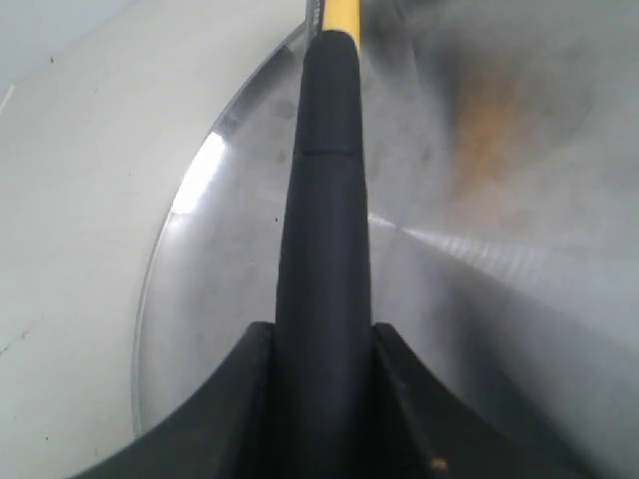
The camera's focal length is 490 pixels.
Find the distance between the point at (324, 200) and the camera. (in inches)
4

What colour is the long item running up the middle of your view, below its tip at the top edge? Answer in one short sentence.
It is black.

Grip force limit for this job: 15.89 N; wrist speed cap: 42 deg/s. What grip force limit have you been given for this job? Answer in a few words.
15.89 N

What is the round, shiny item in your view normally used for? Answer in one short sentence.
It is normally used for holding or serving food.

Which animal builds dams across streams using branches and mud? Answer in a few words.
The beaver

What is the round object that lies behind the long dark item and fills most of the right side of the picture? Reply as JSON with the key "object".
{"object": "metal plate"}

